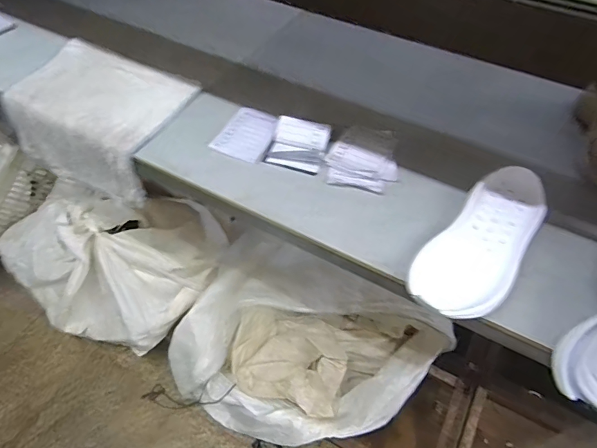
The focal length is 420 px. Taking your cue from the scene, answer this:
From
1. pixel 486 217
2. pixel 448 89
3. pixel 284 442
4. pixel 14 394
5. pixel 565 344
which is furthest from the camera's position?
pixel 14 394

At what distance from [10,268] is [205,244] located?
1.988 ft

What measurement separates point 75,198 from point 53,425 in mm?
725

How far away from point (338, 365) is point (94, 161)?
893mm

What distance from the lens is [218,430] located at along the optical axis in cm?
127.8

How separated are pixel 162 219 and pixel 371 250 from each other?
899 mm

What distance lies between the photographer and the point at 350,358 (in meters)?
1.34

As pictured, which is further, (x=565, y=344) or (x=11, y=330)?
(x=11, y=330)

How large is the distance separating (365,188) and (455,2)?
2.452 feet

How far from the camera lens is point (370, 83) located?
1105 millimetres

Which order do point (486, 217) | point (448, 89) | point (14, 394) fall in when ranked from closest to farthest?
point (486, 217), point (448, 89), point (14, 394)

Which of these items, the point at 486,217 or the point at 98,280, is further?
the point at 98,280

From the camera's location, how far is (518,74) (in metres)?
0.97

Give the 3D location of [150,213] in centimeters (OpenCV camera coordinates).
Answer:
(-47.4, -3.4, 130.5)

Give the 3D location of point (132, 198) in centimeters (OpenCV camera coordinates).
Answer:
(-29.9, -4.6, 72.8)

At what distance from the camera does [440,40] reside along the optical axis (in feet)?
3.84

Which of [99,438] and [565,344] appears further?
[99,438]

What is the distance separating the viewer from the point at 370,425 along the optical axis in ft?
3.83

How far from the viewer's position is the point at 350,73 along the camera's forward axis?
1100mm

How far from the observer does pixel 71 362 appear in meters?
1.38

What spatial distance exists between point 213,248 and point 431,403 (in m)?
0.87

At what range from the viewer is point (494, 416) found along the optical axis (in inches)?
56.05

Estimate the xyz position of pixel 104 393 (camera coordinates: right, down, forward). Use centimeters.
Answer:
(-64.2, 56.2, 133.5)
